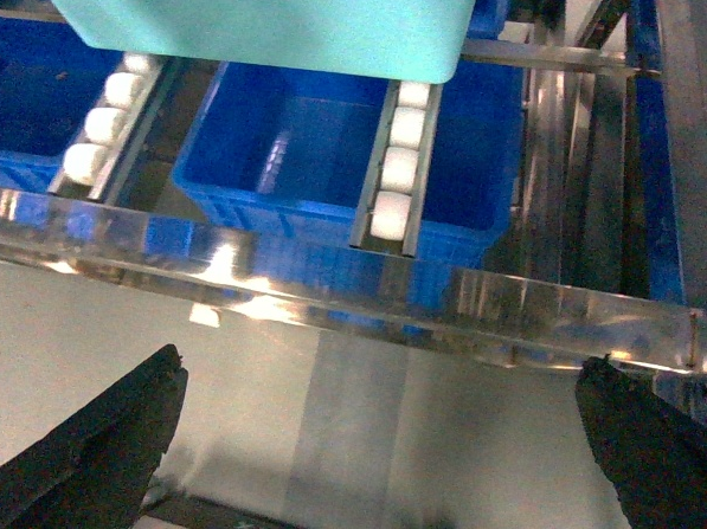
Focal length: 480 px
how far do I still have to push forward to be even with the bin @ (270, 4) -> 26.1 centimetres.
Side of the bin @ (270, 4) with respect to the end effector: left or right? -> Left.
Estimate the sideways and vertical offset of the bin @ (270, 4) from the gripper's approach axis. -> Left 5.5 centimetres and up 5.7 centimetres.
